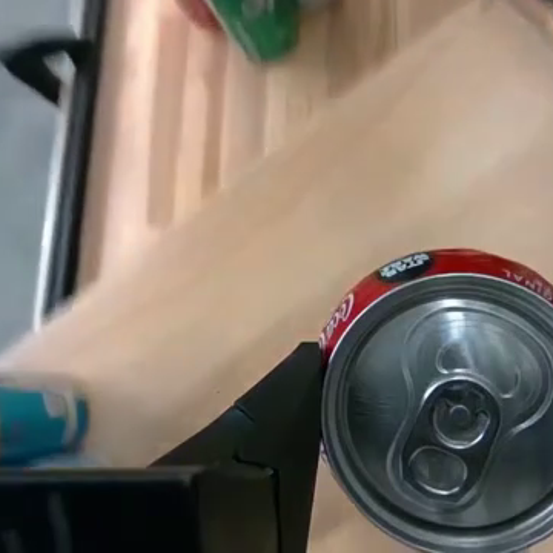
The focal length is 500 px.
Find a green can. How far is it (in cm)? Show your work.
Pixel: (275, 37)
Opposite edges: (226, 30), (297, 30)
Span in pixels = 297 - 226 = 71 px
Real span: about 6.3 cm
Distance = focal length * real span / span in pixels = 500 * 6.3 / 71 = 44.4 cm
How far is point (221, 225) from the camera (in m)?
0.298
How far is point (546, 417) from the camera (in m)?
0.092
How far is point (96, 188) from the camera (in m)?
0.492
